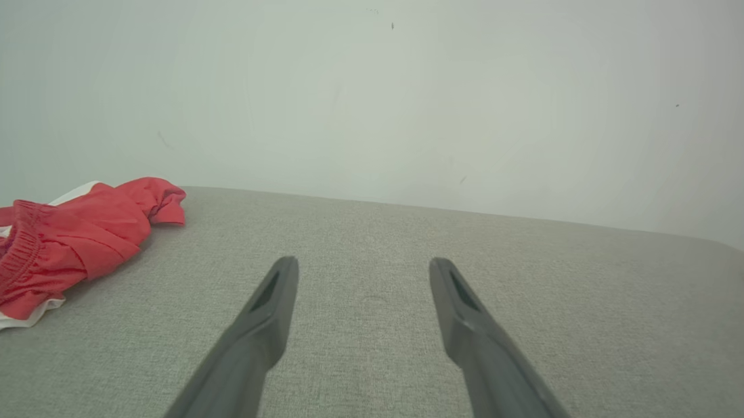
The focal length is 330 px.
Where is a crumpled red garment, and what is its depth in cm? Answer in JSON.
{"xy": [47, 250], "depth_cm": 24.2}
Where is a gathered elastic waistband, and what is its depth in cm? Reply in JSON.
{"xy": [6, 260], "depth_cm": 21.8}
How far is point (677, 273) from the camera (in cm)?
38.2
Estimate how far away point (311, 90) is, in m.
0.581
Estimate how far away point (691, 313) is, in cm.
31.2
